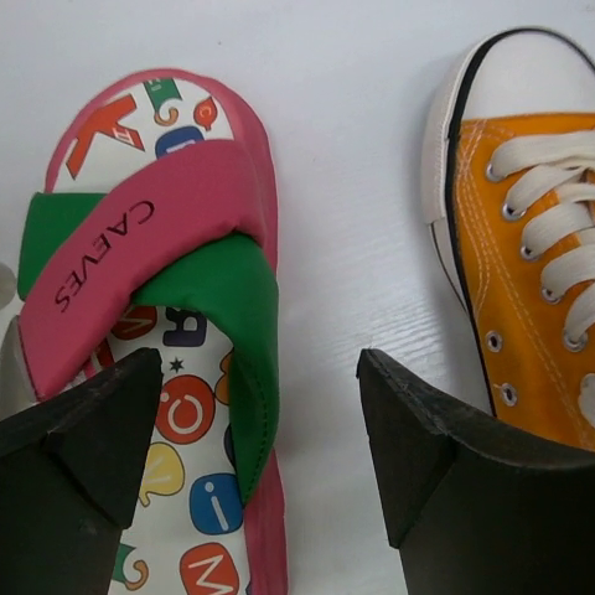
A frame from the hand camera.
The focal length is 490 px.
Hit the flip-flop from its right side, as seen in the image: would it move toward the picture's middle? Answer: no
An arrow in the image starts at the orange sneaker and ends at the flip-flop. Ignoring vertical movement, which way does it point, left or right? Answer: left
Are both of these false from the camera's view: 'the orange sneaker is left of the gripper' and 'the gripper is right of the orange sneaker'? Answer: yes
